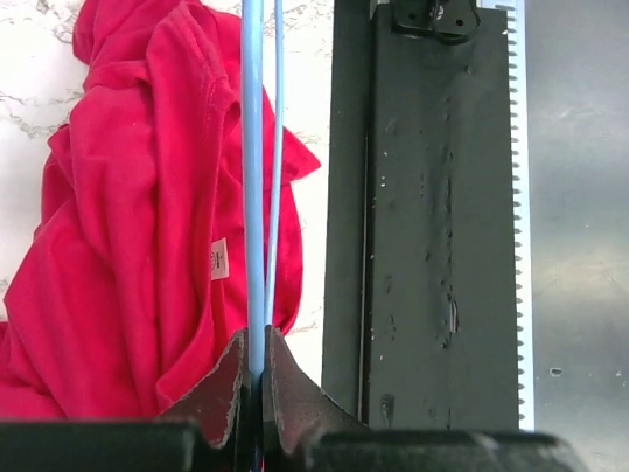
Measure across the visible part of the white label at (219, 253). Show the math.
True span ≈ 2.5 cm
Endpoints: (219, 240), (219, 278)
Span in the image = 278 - 240 = 38 px
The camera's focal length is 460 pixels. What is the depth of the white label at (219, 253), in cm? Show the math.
Depth = focal length * true span / span in the image = 460 * 2.5 / 38 = 30.3 cm
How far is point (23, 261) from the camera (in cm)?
27.0
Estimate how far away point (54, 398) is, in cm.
26.8
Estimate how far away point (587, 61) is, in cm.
38.7
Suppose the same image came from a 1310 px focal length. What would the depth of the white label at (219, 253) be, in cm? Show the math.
Depth = focal length * true span / span in the image = 1310 * 2.5 / 38 = 86.2 cm
